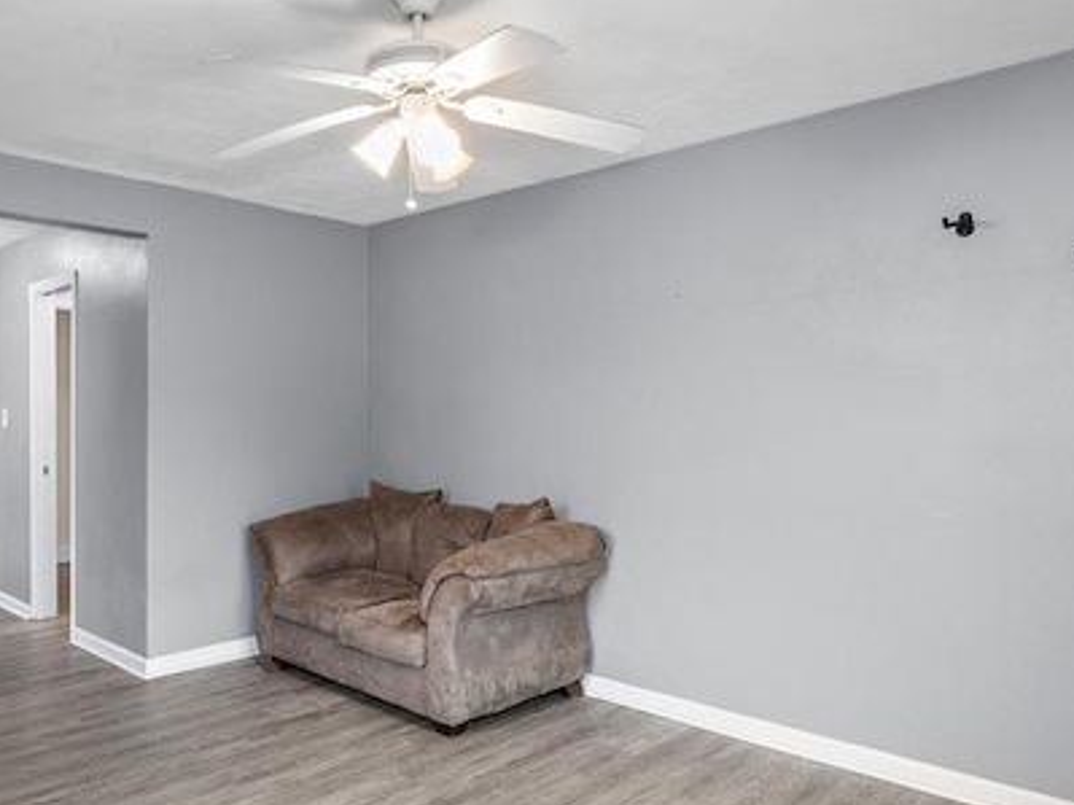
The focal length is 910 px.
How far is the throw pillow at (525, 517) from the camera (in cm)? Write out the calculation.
Edge pixels: (487, 530), (555, 509)
True size ≈ 33.1 cm
Apparent size = √((555 − 487)² + (530 − 509)²) = 71 px
Depth = focal length × true size / apparent size = 910 × 33.1 / 71 = 424.2 cm
